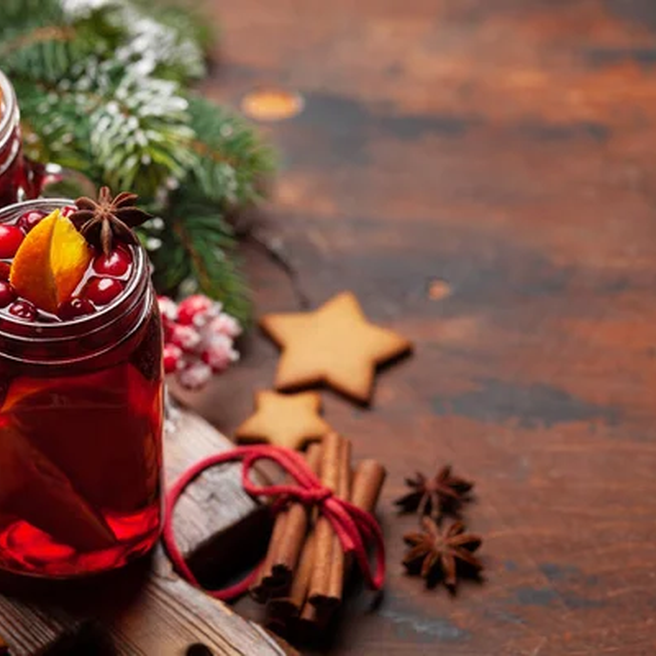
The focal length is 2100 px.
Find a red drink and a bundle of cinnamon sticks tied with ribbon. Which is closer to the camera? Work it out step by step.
Red drink: at (48, 410), depth ≈ 74.7 cm
Bundle of cinnamon sticks tied with ribbon: at (315, 543), depth ≈ 83.0 cm
Depths: 74.7 < 83.0
Closer to the camera: red drink
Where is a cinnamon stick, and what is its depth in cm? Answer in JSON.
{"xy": [328, 540], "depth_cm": 82.9}
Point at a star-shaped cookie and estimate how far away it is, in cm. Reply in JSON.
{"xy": [332, 346], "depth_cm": 91.5}
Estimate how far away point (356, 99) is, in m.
1.04
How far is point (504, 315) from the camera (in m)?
0.94
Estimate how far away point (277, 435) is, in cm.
87.4
